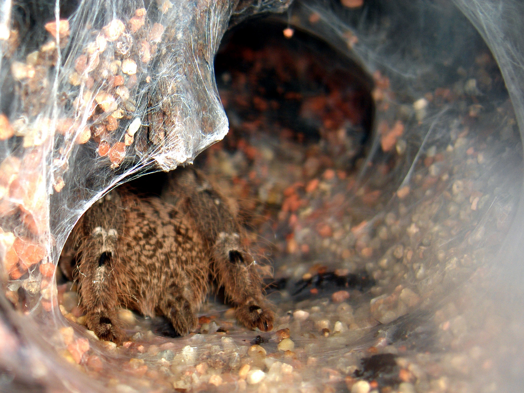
* **the hairy spider seen at (162,258) z-depth:** 9.4 cm.
